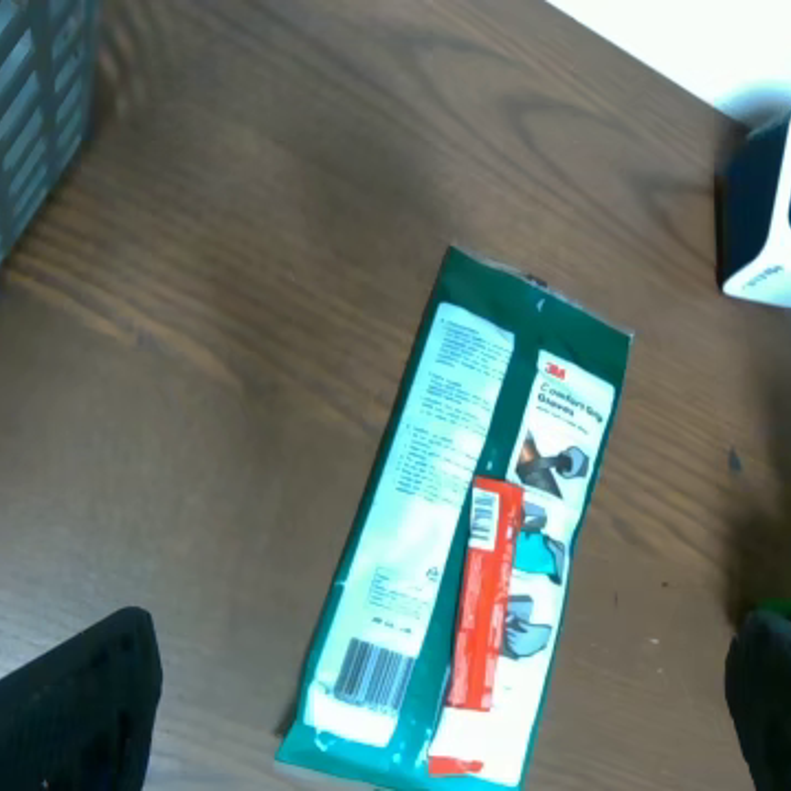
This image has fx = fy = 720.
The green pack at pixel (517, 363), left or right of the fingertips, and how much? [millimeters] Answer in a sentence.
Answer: Measured left/right from the fingertips, the green pack at pixel (517, 363) sits 48 millimeters right.
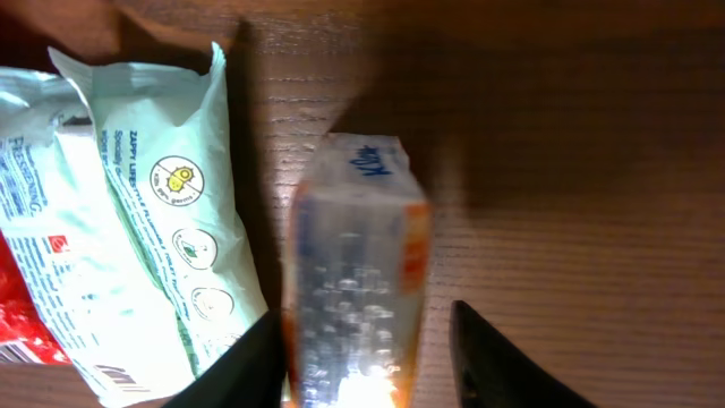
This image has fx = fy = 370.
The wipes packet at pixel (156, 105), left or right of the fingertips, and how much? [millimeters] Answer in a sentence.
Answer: Measured left/right from the fingertips, the wipes packet at pixel (156, 105) sits 51 millimeters left.
